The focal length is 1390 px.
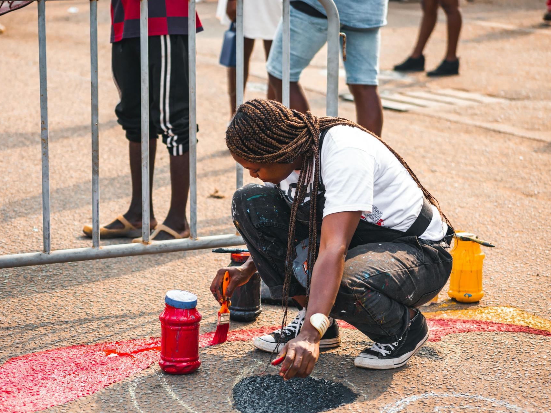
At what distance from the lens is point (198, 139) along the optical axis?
1143cm

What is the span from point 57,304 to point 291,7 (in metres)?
3.03

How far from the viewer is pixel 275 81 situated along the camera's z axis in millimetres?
8688

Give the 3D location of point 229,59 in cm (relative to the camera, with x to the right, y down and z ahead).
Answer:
(-36, -118, 1113)

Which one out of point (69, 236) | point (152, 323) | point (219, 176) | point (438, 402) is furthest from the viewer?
point (219, 176)

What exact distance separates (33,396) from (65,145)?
248 inches

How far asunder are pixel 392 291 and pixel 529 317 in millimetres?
1375

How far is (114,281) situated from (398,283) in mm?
2152

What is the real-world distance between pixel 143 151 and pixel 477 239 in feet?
5.13

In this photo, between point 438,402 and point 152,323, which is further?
point 152,323

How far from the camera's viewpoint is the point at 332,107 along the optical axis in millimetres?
6776

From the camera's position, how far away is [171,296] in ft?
16.3

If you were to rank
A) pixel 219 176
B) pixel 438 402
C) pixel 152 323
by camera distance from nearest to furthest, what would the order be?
pixel 438 402
pixel 152 323
pixel 219 176

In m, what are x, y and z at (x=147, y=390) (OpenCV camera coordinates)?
(-0.45, 0.65, 4.90)

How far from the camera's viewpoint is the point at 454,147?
37.8ft

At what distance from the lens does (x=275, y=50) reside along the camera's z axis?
27.8 ft

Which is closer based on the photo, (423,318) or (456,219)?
(423,318)

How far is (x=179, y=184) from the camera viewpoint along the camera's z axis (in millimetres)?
7537

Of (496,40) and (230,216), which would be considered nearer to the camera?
(230,216)

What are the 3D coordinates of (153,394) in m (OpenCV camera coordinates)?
(-0.43, 0.66, 4.85)

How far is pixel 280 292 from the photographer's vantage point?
5422 millimetres

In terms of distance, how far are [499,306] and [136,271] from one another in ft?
6.03

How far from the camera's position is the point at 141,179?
7741 millimetres
